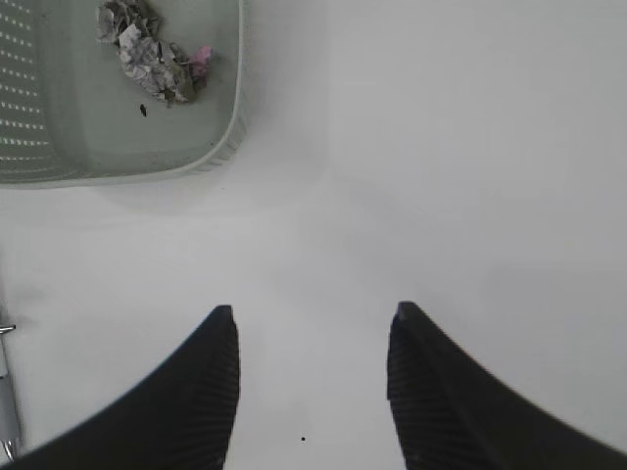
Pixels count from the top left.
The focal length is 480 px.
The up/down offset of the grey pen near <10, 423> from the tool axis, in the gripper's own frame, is 17.0 cm down.
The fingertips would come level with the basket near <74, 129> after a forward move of 21.3 cm.
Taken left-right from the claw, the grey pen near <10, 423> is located 18.6 cm left.
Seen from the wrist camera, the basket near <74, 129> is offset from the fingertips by 14.8 cm left.
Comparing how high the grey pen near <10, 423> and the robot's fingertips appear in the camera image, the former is lower.
